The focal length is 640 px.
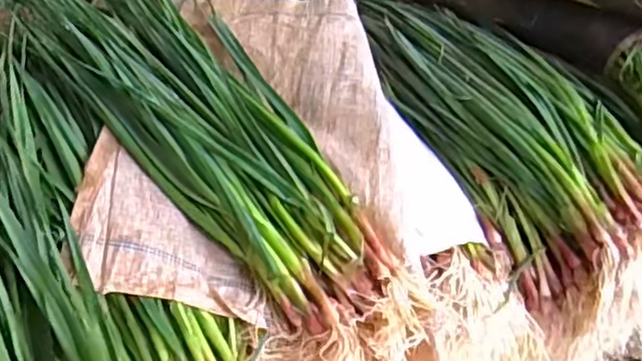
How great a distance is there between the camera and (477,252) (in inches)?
28.28

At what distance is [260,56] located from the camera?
79.2 centimetres

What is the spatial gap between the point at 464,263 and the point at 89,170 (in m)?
0.39

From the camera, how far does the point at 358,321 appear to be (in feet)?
1.92

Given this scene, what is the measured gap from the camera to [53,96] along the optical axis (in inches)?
26.37

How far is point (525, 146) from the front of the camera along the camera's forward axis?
30.70 inches

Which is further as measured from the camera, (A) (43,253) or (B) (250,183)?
(B) (250,183)

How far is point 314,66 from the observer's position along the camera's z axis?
78.1 centimetres

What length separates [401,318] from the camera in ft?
1.89

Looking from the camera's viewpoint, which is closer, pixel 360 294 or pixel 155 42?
pixel 360 294

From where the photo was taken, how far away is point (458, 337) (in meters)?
0.67

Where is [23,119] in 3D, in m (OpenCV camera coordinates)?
(-0.301, -0.061, 0.620)

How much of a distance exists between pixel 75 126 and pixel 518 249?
20.12 inches

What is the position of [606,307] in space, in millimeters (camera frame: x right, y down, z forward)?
(302, 134, 710)

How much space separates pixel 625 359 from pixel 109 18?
0.79 metres

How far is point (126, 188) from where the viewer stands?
593 mm

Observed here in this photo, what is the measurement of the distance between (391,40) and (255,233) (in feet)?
1.47

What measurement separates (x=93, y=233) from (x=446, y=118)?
18.76 inches

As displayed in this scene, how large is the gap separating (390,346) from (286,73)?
36.2 cm

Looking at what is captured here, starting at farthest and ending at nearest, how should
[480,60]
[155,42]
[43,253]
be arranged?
[480,60] → [155,42] → [43,253]

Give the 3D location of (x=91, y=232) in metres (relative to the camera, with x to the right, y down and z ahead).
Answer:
(-0.201, 0.045, 0.544)

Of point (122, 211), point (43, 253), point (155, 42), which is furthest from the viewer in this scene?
point (155, 42)

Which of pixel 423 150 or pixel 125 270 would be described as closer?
pixel 125 270
